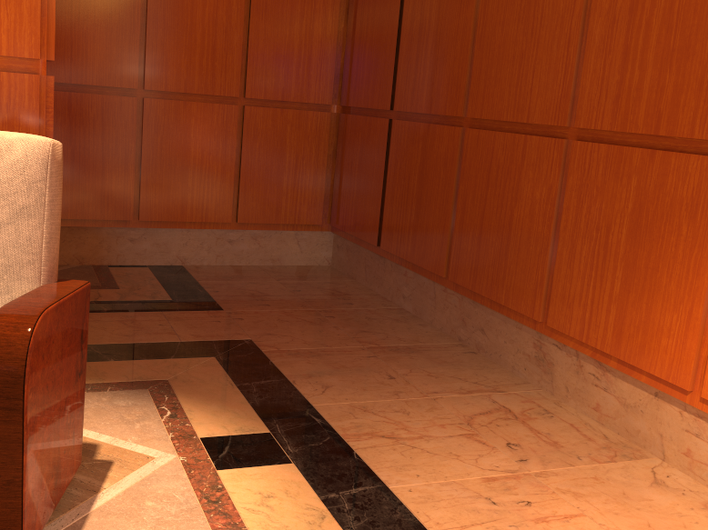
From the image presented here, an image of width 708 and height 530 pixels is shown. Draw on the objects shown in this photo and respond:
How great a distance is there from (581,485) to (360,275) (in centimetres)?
273

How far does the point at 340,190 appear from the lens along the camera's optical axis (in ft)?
17.4

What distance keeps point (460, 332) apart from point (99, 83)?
255cm

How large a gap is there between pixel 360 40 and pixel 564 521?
11.4ft

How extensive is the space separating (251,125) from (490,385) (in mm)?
2513

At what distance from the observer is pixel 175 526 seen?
2083 millimetres

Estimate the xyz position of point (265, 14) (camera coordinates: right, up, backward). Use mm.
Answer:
(-552, 1563, -4986)

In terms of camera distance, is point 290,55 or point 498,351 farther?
point 290,55

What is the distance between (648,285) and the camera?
2.81 m

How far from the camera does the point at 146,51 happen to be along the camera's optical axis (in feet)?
15.6

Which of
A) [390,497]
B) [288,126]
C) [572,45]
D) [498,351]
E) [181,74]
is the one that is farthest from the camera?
[288,126]

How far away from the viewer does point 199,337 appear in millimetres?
3690

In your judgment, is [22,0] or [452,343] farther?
[452,343]

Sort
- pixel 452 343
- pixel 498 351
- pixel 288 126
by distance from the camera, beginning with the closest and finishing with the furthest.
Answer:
pixel 498 351 → pixel 452 343 → pixel 288 126

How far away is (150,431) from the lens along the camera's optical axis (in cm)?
264

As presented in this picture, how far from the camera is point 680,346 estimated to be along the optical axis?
8.79 ft

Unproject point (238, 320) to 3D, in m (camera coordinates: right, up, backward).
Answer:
(-0.58, -0.28, -4.03)

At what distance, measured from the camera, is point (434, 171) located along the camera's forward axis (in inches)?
164

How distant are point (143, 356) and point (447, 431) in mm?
1320

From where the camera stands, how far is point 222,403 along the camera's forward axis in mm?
2941

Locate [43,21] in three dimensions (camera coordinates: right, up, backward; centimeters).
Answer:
(-100, 79, -255)

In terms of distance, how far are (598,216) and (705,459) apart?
3.03ft

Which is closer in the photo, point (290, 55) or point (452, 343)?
point (452, 343)
